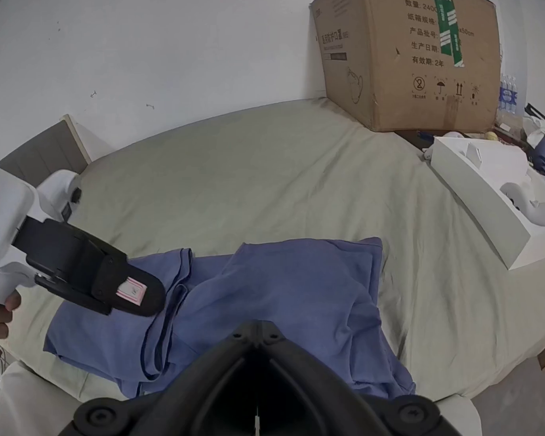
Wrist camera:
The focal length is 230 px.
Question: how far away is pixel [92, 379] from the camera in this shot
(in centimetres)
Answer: ~16.5cm

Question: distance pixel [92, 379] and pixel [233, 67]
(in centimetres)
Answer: ~123.2cm

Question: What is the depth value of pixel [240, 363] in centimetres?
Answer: ~7.1cm

